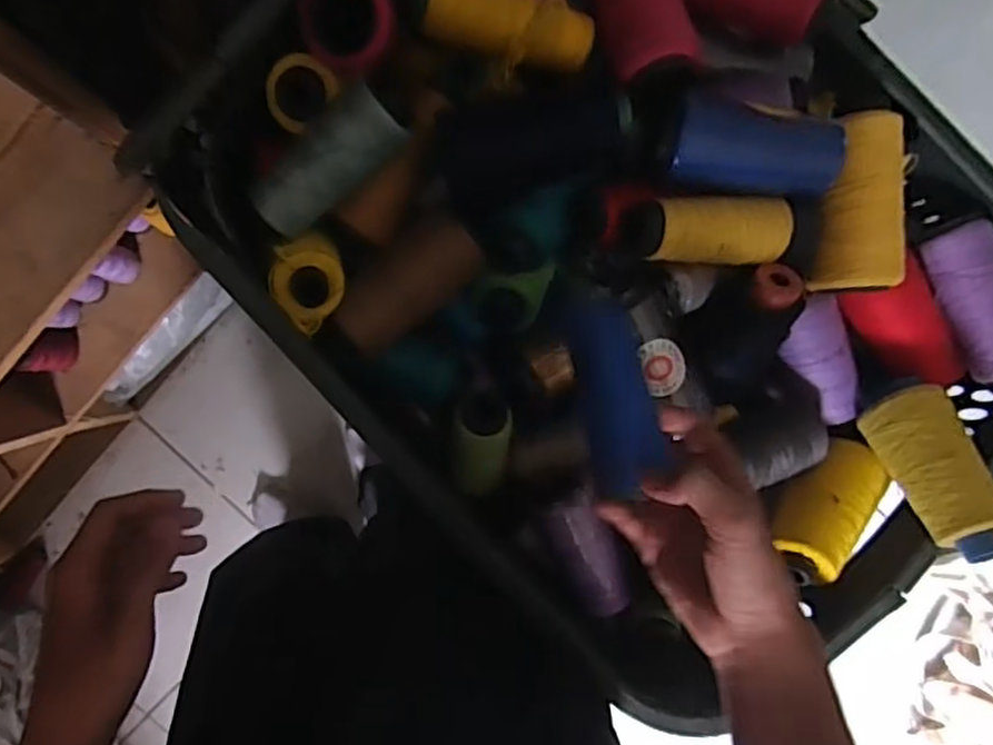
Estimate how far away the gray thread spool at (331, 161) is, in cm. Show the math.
Endpoints: (266, 224), (386, 105)
Physical span ≈ 10.4 cm
Span in pixels = √((386 − 266)² + (224 − 105)²) = 169 px
Focal length ≈ 730 px
Depth = focal length × physical span / span in pixels = 730 × 10.4 / 169 = 44.9 cm
